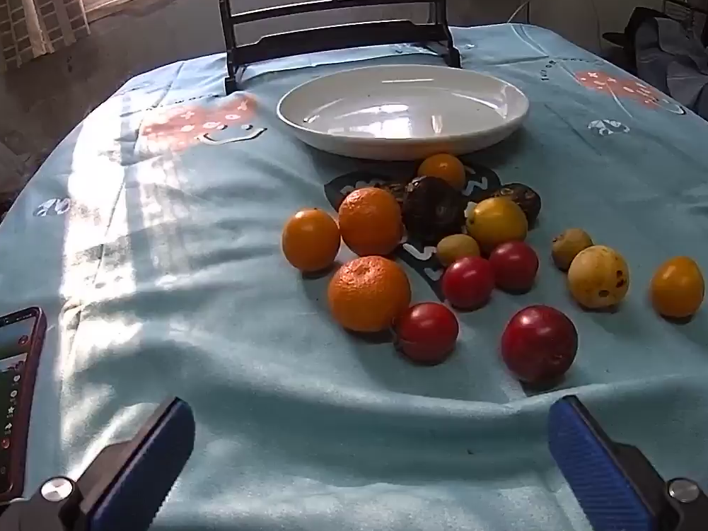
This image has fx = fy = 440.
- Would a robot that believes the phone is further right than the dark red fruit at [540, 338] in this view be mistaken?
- yes
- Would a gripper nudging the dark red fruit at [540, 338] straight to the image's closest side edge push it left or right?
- right
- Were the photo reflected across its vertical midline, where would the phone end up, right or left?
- right
